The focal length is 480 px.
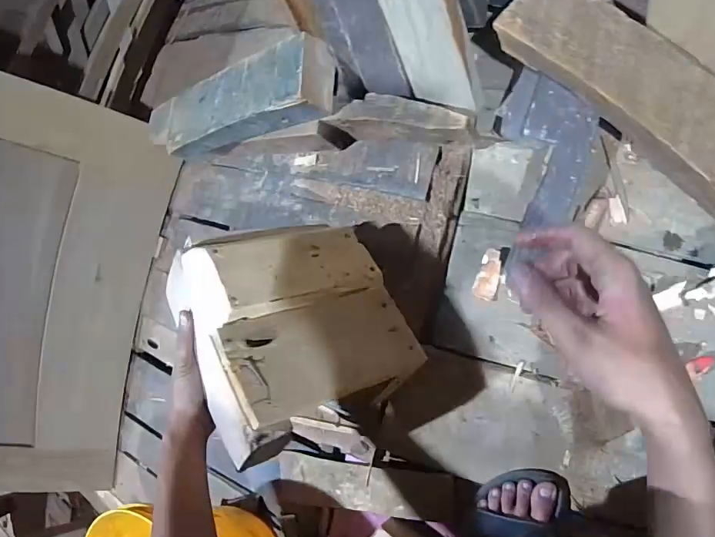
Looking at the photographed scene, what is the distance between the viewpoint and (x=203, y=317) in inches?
18.96

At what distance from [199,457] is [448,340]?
1.130 feet

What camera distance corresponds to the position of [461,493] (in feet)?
1.82

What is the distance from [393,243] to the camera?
26.01 inches

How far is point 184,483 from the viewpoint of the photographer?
44.3cm

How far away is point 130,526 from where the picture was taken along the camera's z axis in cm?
61.8

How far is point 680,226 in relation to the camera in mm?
474

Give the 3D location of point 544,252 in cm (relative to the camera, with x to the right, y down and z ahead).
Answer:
(13.0, -1.3, 31.5)

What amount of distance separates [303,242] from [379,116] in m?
0.20

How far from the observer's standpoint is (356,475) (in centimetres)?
62.8

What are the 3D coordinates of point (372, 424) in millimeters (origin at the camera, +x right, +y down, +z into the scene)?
(19, 216, 634)

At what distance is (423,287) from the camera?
2.075ft

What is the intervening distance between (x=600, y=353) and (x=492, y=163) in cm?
41.5

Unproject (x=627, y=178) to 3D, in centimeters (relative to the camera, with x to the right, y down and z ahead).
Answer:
(32.8, -11.7, 50.8)

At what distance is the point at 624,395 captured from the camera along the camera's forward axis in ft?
0.76

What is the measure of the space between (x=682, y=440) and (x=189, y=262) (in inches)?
18.93

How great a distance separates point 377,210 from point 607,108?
0.34 m

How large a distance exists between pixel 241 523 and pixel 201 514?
0.26 metres
